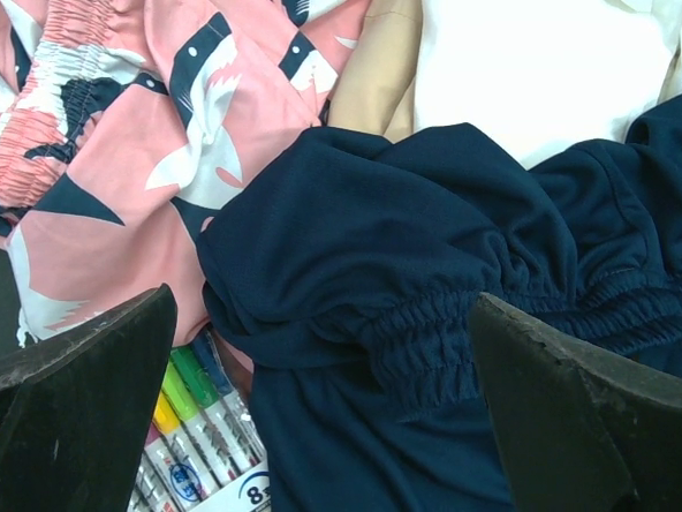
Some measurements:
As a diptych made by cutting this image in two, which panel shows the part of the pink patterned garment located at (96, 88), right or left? Left
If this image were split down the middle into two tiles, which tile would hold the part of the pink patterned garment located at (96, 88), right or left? Left
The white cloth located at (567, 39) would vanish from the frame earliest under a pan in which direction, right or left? Left
